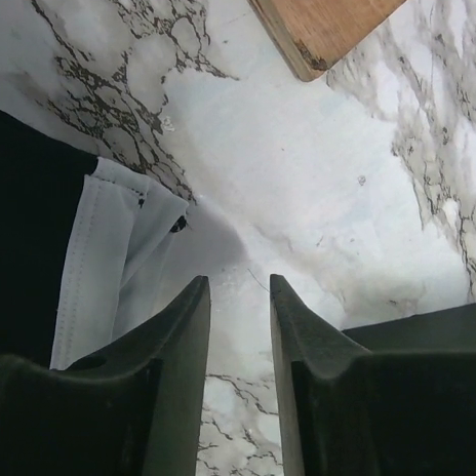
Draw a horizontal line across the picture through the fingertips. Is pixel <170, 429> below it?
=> yes
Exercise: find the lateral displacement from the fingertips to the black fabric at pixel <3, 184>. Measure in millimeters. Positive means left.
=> 69
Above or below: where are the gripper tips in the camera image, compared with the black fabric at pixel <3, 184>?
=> below
